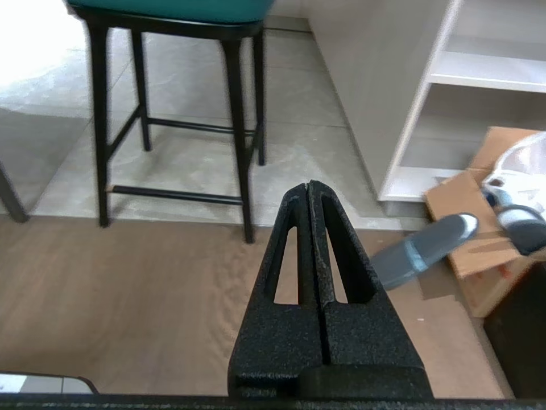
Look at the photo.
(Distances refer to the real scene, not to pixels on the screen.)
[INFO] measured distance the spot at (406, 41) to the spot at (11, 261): 1.084 metres
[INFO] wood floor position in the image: (83, 295)
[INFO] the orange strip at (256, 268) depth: not in view
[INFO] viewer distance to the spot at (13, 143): 1.218 metres
